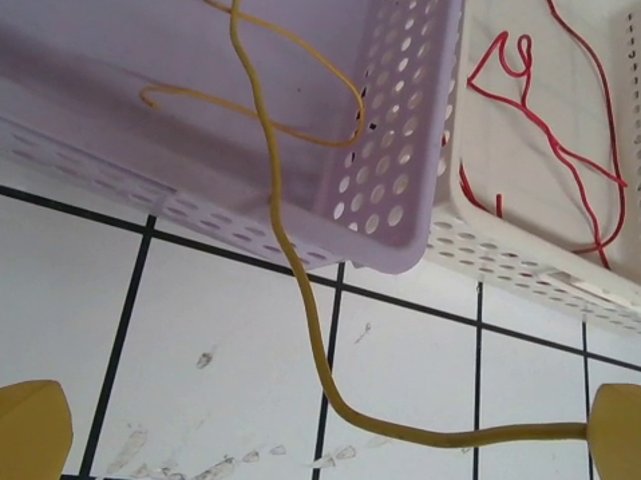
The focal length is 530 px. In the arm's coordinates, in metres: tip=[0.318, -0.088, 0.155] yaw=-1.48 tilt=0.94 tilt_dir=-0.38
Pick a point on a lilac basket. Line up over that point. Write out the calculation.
Lilac basket: at (46, 6)
Where the gripper would land: (136, 404)
Gap right in the image ~ -0.060 m
Gap up in the image ~ 0.166 m
Image right, in the arm's axes = (cos(yaw), sin(yaw)) = (cos(-1.48), sin(-1.48)) = (0.091, -0.996)
Image up, in the arm's axes = (-sin(yaw), cos(yaw)) = (0.996, 0.091)
Move = gap right * image right + gap up * image up = -0.060 * (0.091, -0.996) + 0.166 * (0.996, 0.091) = (0.160, 0.075) m
New position = tip + move = (0.318, -0.088) + (0.160, 0.075) = (0.478, -0.013) m
Distance to move = sqrt(0.160**2 + 0.075**2) = 0.177 m
Lined up before the move (within 0.02 m)? 0.177 >= 0.02, so no
